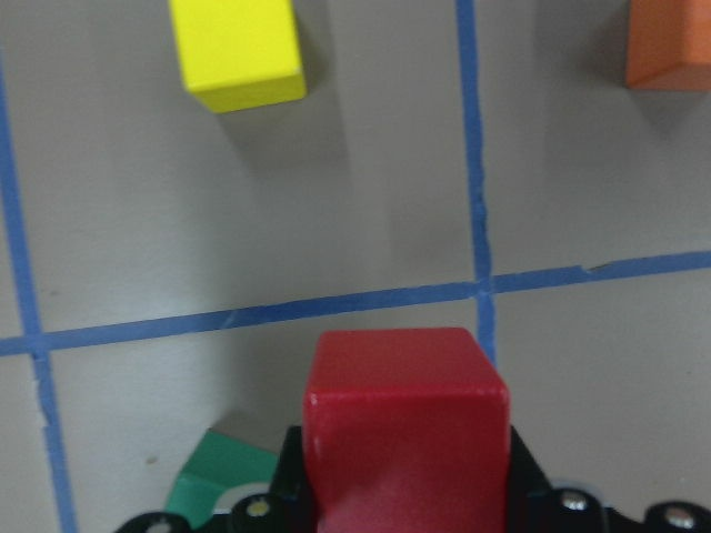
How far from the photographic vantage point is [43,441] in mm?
279

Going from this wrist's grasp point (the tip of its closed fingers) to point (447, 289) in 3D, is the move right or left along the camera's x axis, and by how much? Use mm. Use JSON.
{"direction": "right", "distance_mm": 36}

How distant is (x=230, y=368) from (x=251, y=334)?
0.022 metres

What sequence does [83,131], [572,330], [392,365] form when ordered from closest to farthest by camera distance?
[392,365]
[83,131]
[572,330]

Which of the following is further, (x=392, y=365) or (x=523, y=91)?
(x=523, y=91)

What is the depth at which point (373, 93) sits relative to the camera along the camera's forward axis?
0.267 meters

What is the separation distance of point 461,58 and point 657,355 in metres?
0.196

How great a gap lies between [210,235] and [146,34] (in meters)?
0.106

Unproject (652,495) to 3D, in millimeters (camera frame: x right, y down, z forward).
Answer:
(170, 131, 296)

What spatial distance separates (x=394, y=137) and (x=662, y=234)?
156 millimetres

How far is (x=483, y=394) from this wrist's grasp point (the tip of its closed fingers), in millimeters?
49

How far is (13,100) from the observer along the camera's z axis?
261 mm

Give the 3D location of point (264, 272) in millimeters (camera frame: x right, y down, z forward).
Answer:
(-50, 2, 274)

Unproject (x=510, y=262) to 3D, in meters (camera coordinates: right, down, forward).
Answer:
(0.082, -0.003, 0.279)

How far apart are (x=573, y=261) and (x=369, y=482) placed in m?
0.200

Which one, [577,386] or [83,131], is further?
[577,386]

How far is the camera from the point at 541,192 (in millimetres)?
276

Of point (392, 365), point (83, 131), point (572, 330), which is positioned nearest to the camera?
point (392, 365)

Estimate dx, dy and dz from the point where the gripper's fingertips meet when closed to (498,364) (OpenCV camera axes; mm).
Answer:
(65, -4, 124)

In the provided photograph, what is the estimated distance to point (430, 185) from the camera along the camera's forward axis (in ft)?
0.896

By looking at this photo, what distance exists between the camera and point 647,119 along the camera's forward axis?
0.274 metres

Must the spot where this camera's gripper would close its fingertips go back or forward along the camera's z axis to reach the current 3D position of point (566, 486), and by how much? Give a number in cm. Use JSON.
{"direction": "back", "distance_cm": 4.5}

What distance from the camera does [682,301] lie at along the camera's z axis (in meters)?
0.285

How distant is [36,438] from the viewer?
27.9 centimetres

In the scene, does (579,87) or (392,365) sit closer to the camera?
(392,365)

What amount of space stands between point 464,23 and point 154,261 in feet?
0.668

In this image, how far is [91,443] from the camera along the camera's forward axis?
28.0 cm
